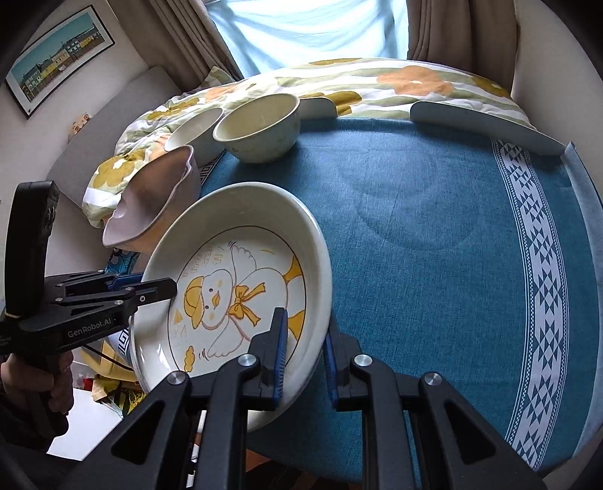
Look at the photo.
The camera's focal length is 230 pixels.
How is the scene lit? Daylight comes in through the window at the back, which is covered by a light blue curtain.
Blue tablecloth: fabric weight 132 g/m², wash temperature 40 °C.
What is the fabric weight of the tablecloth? The tablecloth's fabric weight is 132 g/m².
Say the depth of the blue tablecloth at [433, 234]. It's roughly 0.173 meters from the lens.
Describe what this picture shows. A plate with a yellow and white bird design is held up by grippers over a table with a blue cloth, with bowls beside it and a bed with a floral quilt behind.
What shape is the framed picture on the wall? Rectangular
